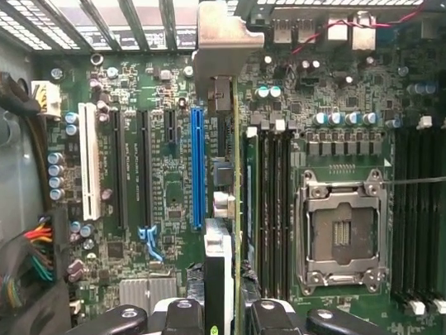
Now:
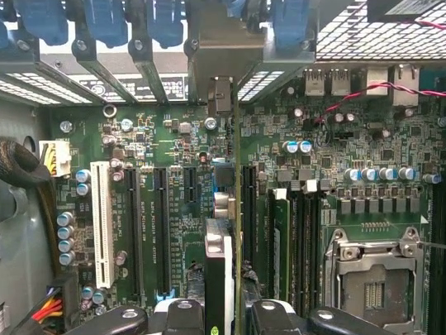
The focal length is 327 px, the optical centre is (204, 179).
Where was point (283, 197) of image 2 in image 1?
[254, 134]
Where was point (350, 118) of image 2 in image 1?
[316, 65]
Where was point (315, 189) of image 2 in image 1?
[283, 128]
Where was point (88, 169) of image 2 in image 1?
[77, 112]
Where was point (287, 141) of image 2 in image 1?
[259, 87]
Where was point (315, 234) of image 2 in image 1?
[286, 174]
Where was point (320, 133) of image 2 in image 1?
[290, 81]
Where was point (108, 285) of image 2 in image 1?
[94, 218]
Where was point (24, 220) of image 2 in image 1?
[17, 152]
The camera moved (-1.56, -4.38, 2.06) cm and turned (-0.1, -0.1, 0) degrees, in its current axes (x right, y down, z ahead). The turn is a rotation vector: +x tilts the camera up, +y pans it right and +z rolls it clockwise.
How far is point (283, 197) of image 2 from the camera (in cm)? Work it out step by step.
In image 1: (254, 134)
Lens distortion: small
With the camera's turn undone = (254, 134) rotated by (0.1, 0.1, 0) degrees = (255, 133)
Parallax in y = 133 − 197 = -64 px
Pixels from centre = 133 − 179 = -46 px
Depth = (focal length × move down − pixels from centre × move ahead) / parallax = (327 × (-4.38) − (-46) × 2.06) / (-64) = (-1432.26 − (-94.76)) / (-64) = -1337.5 / (-64) = 20.9 cm
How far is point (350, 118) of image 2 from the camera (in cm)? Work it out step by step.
In image 1: (316, 65)
Lens distortion: small
With the camera's turn undone = (316, 65) rotated by (0.1, 0.1, 0) degrees = (317, 64)
Parallax in y = 64 − 118 = -54 px
Pixels from centre = 64 − 179 = -115 px
Depth = (focal length × move down − pixels from centre × move ahead) / parallax = (327 × (-4.38) − (-115) × 2.06) / (-54) = (-1432.26 − (-236.9)) / (-54) = -1195.36 / (-54) = 22.1 cm
